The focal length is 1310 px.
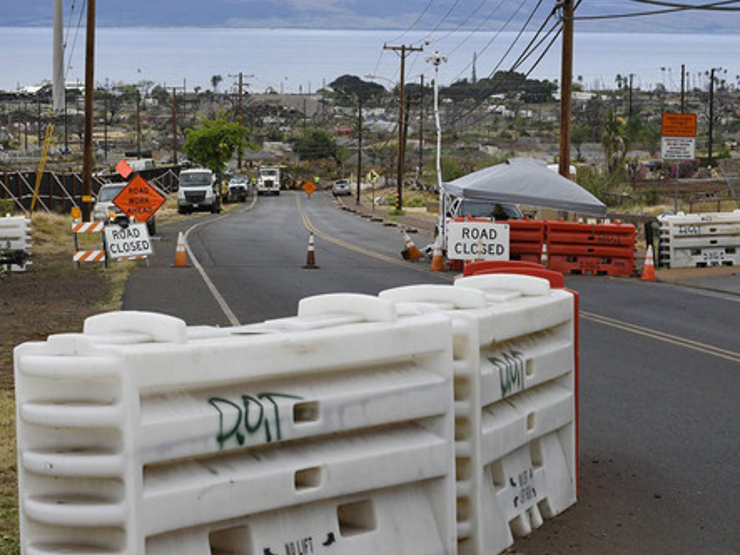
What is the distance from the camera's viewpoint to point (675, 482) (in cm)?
884

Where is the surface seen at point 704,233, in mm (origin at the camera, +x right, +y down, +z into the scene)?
(7848, -1040, 30786)

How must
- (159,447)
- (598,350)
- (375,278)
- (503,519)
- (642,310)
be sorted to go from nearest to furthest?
1. (159,447)
2. (503,519)
3. (598,350)
4. (642,310)
5. (375,278)

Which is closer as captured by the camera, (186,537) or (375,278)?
(186,537)

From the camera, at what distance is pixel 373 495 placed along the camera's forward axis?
6.34 meters

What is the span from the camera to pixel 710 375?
1378 cm

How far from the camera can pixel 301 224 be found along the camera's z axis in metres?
59.9

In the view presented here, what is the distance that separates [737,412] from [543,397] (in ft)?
13.7

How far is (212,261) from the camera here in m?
33.0

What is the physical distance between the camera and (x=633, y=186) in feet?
253

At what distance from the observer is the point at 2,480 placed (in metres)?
8.67

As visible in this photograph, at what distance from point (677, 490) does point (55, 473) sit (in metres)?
4.58

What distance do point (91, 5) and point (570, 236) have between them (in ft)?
60.8

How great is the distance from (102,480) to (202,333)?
1.02m

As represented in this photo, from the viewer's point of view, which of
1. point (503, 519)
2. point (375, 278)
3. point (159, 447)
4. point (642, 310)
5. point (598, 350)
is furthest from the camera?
point (375, 278)

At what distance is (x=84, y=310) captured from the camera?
20812mm

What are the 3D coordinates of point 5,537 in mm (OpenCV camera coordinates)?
(-2013, 1436, 7257)

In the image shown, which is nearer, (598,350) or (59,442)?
(59,442)

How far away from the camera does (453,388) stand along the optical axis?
682 cm

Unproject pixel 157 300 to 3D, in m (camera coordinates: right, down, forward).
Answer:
(-3.61, 0.38, 22.28)

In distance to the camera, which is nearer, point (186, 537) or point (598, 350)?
point (186, 537)

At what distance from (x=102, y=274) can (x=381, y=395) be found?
23.1 m

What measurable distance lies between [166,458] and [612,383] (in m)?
8.32
